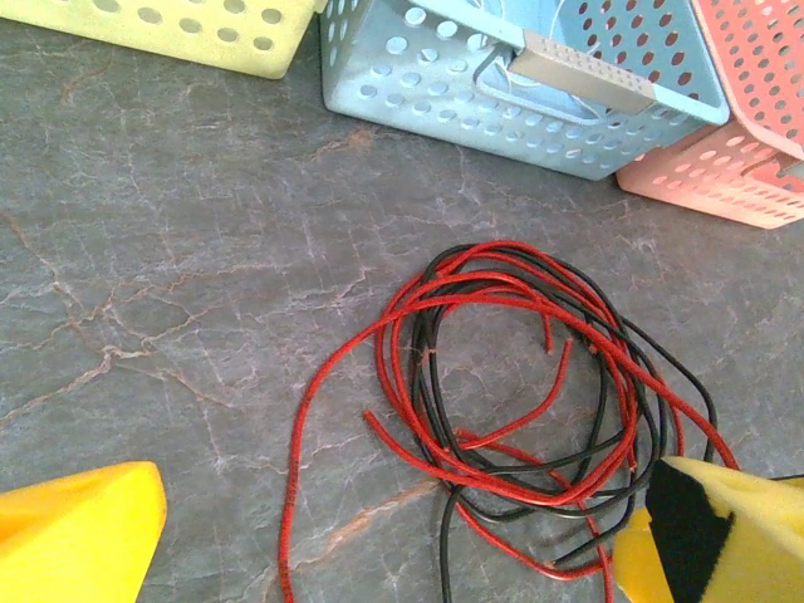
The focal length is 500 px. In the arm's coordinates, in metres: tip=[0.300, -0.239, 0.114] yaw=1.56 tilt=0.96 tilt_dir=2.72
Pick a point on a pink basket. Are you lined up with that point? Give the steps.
Pink basket: at (726, 170)
Spot straight below the gripper: (266, 496)
Gap right in the picture ~ 0.257 m
Gap up in the picture ~ 0.192 m
Picture right, in the arm's axes = (cos(yaw), sin(yaw)) = (cos(1.56), sin(1.56)) = (0.011, 1.000)
Picture up, in the arm's axes = (-sin(yaw), cos(yaw)) = (-1.000, 0.011)
Move = gap right * picture right + gap up * picture up = 0.257 * (0.011, 1.000) + 0.192 * (-1.000, 0.011) = (-0.189, 0.259) m
New position = tip + move = (0.300, -0.239) + (-0.189, 0.259) = (0.111, 0.020) m
Distance to move = sqrt((-0.189)**2 + 0.259**2) = 0.321 m
Lined up (within 0.02 m)? 0.321 >= 0.02, so no
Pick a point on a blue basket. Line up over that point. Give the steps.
Blue basket: at (570, 87)
Spot straight below the gripper: (266, 496)
Gap right in the picture ~ 0.095 m
Gap up in the picture ~ 0.165 m
Picture right, in the arm's axes = (cos(yaw), sin(yaw)) = (cos(1.56), sin(1.56)) = (0.011, 1.000)
Picture up, in the arm's axes = (-sin(yaw), cos(yaw)) = (-1.000, 0.011)
Move = gap right * picture right + gap up * picture up = 0.095 * (0.011, 1.000) + 0.165 * (-1.000, 0.011) = (-0.164, 0.097) m
New position = tip + move = (0.300, -0.239) + (-0.164, 0.097) = (0.136, -0.142) m
Distance to move = sqrt((-0.164)**2 + 0.097**2) = 0.191 m
Lined up before moving (within 0.02 m)? 0.191 >= 0.02, so no
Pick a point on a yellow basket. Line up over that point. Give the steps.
Yellow basket: at (249, 37)
Spot straight below the gripper: (266, 496)
Gap right in the picture ~ -0.033 m
Gap up in the picture ~ 0.179 m
Picture right, in the arm's axes = (cos(yaw), sin(yaw)) = (cos(1.56), sin(1.56)) = (0.011, 1.000)
Picture up, in the arm's axes = (-sin(yaw), cos(yaw)) = (-1.000, 0.011)
Move = gap right * picture right + gap up * picture up = -0.033 * (0.011, 1.000) + 0.179 * (-1.000, 0.011) = (-0.179, -0.031) m
New position = tip + move = (0.300, -0.239) + (-0.179, -0.031) = (0.121, -0.270) m
Distance to move = sqrt((-0.179)**2 + (-0.031)**2) = 0.182 m
Lined up before moving (within 0.02 m)? 0.182 >= 0.02, so no
